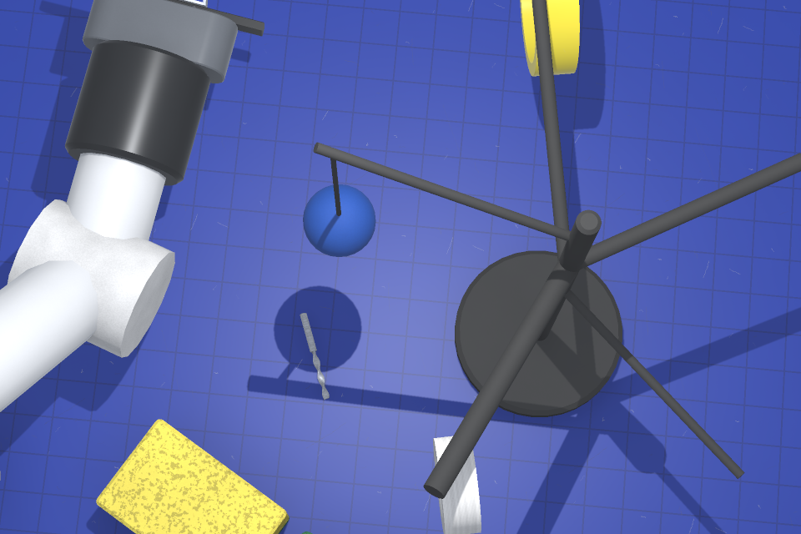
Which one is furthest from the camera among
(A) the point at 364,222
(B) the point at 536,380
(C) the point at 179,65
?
(B) the point at 536,380

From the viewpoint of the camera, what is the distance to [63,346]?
1048 mm

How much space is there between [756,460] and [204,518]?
0.351 m

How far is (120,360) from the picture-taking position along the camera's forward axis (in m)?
1.186

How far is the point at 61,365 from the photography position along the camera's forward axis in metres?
1.185

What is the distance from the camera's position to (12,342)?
101.5cm

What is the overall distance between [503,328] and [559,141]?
20.4cm

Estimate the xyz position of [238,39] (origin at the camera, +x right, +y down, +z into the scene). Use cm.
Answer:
(-10.8, -15.2, 123.3)

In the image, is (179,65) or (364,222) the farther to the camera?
(179,65)

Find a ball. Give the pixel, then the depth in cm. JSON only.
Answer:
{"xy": [342, 227], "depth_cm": 98.9}

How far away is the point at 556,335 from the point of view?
1.177m

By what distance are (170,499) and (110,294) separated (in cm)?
14.3

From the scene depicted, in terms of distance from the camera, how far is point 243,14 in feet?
4.056

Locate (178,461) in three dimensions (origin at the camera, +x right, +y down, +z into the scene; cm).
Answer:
(-13.7, 12.0, 113.4)

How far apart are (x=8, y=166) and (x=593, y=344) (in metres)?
0.399

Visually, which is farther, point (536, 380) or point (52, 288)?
point (536, 380)

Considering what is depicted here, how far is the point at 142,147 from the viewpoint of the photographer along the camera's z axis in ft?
3.552

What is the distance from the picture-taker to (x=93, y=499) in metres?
1.167
